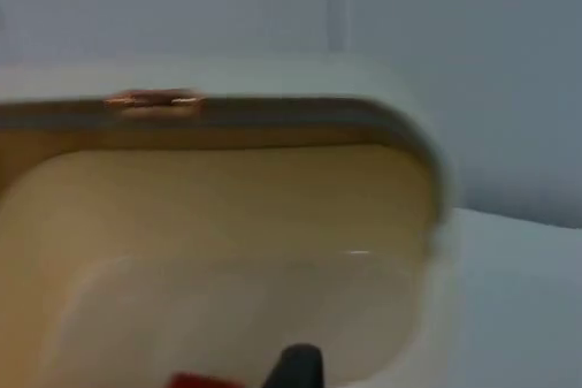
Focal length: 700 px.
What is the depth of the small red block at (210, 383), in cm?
54.2
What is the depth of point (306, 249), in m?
0.61
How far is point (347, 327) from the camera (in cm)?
57.4
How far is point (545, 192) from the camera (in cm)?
65.8
